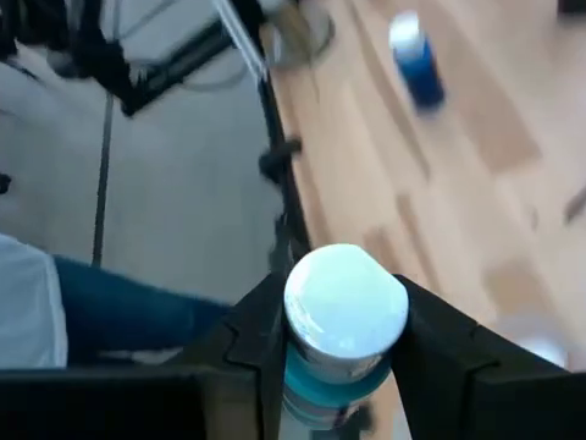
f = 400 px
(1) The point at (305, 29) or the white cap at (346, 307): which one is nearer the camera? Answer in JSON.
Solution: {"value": "white cap at (346, 307)"}
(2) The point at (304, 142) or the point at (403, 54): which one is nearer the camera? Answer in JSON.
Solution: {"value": "point at (403, 54)"}
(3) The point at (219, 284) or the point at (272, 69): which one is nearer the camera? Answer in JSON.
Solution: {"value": "point at (272, 69)"}
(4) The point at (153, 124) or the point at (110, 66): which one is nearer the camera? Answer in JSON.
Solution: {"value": "point at (110, 66)"}
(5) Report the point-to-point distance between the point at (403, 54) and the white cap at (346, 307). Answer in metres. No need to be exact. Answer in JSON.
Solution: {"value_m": 0.32}
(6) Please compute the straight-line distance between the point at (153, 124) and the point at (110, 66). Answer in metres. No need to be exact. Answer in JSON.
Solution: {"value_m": 1.79}
